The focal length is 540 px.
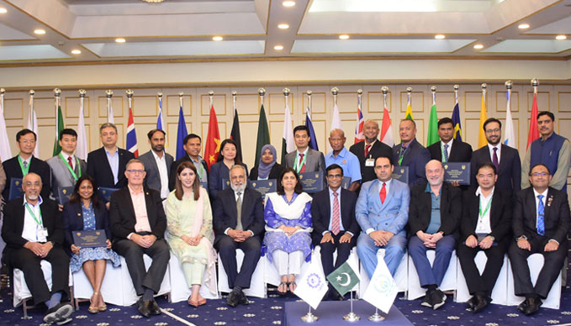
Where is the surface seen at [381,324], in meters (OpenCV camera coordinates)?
(0.56, 0.95, 3.17)

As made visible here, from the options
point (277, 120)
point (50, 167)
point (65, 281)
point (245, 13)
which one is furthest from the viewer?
point (277, 120)

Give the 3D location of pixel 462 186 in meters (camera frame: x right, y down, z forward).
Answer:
(2.02, 0.27, 6.19)

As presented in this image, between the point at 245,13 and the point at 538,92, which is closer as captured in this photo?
the point at 245,13

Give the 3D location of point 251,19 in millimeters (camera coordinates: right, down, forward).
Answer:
(-457, -1950, 7397)

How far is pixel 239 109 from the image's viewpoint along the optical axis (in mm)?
9872

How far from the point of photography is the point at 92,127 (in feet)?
32.5

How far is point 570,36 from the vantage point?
304 inches

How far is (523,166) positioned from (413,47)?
12.1ft

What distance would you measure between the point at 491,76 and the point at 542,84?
1270 mm

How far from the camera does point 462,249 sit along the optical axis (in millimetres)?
5237

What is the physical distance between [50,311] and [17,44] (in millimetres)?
4659

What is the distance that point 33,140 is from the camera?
19.1 feet

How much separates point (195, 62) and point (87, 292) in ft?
16.7

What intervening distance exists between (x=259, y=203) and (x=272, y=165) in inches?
30.5

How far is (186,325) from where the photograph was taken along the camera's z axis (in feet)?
15.0

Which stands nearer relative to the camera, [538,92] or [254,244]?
[254,244]

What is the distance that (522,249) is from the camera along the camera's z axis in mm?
5113

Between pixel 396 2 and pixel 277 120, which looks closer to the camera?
pixel 396 2

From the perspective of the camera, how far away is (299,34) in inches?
294

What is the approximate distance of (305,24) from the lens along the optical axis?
290 inches

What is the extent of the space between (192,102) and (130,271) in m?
5.18

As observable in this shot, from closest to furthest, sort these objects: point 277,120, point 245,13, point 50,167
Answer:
point 50,167
point 245,13
point 277,120
